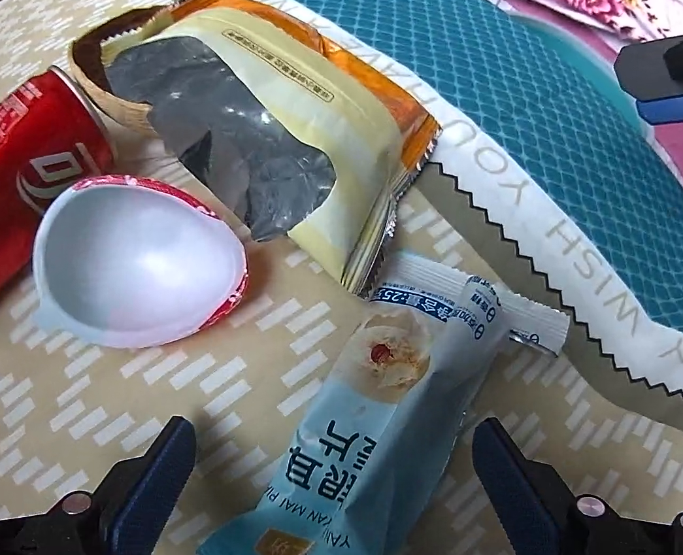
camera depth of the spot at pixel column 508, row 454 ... 87 mm
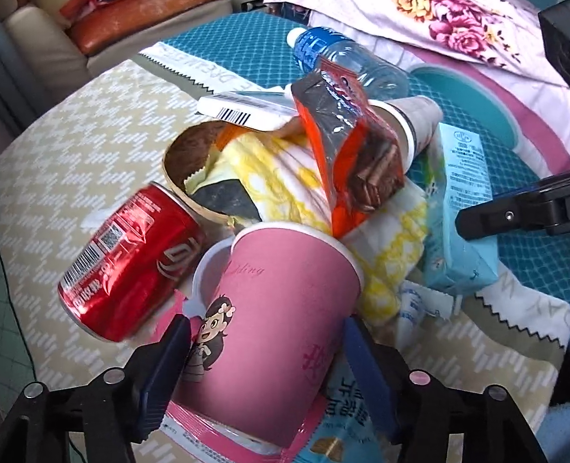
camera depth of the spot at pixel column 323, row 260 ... 114 mm
